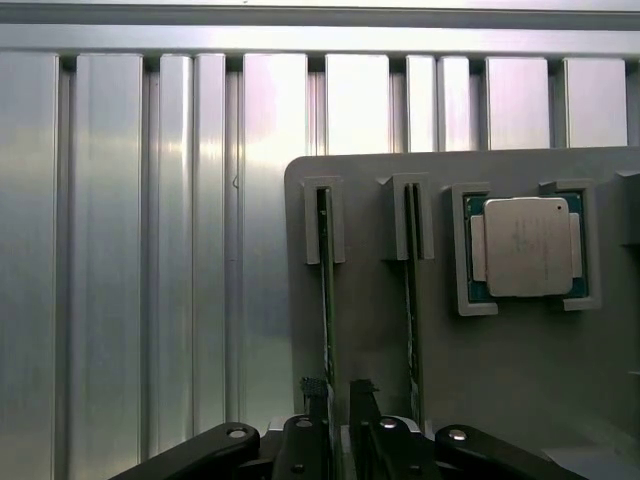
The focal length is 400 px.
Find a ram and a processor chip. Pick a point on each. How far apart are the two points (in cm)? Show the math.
Ram: at (326, 251), depth ≈ 15.9 cm
Processor chip: at (527, 245), depth ≈ 16.9 cm
Offset in the image plane ≈ 8.7 cm
Depth offset = 16.9 - 15.9 = 1.0 cm
Distance = √(offset in the image plane² + depth offset²) = √(8.7² + 1.0²) = 8.8 cm
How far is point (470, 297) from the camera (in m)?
0.171
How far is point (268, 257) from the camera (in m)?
0.186
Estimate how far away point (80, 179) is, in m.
0.188
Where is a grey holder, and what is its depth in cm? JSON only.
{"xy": [369, 330], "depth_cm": 17.9}
